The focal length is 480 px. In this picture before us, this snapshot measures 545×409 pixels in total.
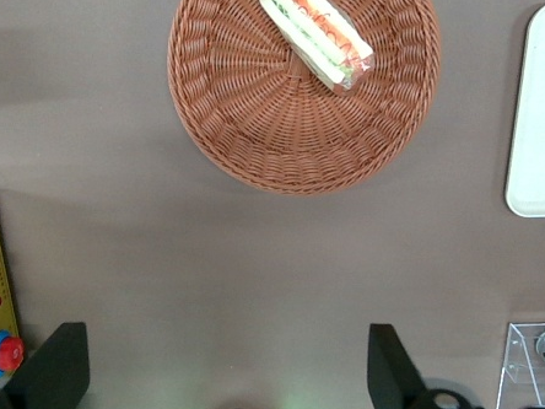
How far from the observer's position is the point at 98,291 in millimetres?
662

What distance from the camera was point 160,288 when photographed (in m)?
0.66

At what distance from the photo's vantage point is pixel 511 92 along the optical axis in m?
0.57

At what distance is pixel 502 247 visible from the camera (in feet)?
2.13

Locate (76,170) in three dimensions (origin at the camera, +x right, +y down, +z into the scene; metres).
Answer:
(-0.249, -0.044, 0.599)

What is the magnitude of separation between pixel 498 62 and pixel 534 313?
36.3 centimetres

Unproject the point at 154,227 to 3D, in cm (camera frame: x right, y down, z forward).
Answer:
(-15.7, 3.0, 62.9)

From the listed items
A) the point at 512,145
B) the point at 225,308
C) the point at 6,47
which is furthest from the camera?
the point at 225,308

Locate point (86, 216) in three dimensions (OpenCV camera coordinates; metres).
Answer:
(-0.244, 0.016, 0.622)

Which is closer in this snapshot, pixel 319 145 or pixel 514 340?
pixel 319 145

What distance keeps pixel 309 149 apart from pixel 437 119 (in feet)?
0.53

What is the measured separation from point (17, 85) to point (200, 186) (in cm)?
25.1

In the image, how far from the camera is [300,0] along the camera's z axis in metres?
0.46

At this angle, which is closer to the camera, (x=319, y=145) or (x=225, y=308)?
(x=319, y=145)

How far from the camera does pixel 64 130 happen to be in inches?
22.86

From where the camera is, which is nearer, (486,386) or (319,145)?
(319,145)

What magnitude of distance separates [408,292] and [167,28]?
46.9 cm

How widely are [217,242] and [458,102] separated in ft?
1.16

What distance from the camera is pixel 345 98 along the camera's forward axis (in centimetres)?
56.1

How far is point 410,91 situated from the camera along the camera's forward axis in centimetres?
53.3

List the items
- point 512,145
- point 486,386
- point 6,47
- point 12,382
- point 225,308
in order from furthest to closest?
point 486,386
point 225,308
point 512,145
point 6,47
point 12,382

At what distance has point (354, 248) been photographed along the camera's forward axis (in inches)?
25.38

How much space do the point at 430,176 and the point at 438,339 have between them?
250mm
